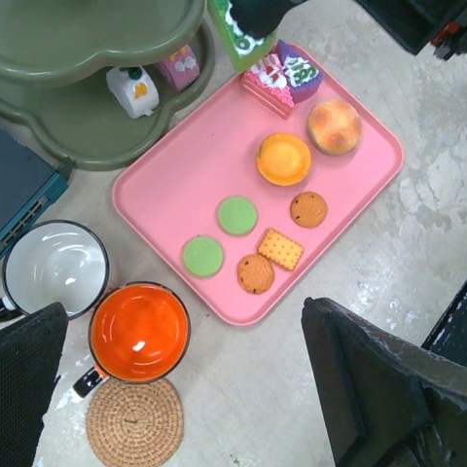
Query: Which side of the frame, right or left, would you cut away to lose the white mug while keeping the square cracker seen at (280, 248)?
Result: left
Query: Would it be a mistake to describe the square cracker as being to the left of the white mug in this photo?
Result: yes
